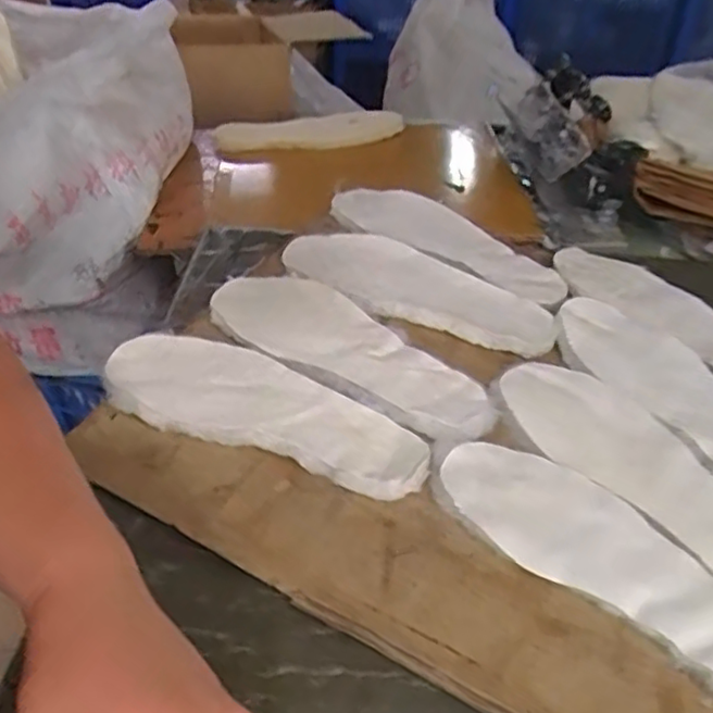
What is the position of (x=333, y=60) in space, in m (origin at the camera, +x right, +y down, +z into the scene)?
(-0.074, -0.939, 2.193)

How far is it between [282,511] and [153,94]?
2.079 ft

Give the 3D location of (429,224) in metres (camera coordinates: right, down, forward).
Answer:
(0.079, -0.142, 0.745)

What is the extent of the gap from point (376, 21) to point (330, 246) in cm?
168.6

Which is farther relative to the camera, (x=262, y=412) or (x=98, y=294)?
(x=98, y=294)

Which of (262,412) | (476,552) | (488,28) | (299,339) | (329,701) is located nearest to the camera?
(329,701)

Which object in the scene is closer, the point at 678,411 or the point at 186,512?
the point at 186,512

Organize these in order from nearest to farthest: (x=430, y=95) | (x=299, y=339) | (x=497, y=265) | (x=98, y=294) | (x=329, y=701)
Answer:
(x=329, y=701)
(x=299, y=339)
(x=497, y=265)
(x=98, y=294)
(x=430, y=95)

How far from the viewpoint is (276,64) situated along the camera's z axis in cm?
126.3

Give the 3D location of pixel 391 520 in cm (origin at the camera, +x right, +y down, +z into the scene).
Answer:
(2.6, 11.9, 50.5)

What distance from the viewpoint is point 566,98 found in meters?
0.866

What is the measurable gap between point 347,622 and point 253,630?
0.199ft

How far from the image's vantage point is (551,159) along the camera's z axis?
2.827ft

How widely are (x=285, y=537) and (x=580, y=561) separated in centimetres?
20.3

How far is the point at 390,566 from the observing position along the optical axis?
478mm

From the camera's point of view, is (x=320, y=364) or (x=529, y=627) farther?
(x=320, y=364)

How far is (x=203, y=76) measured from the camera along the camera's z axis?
136.3 centimetres

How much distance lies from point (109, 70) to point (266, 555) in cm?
64.5

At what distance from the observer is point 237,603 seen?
0.460 metres

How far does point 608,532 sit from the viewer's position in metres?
0.486

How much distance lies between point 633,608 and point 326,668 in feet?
0.660

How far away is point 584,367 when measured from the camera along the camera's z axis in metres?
0.605

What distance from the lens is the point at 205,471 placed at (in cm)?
52.4
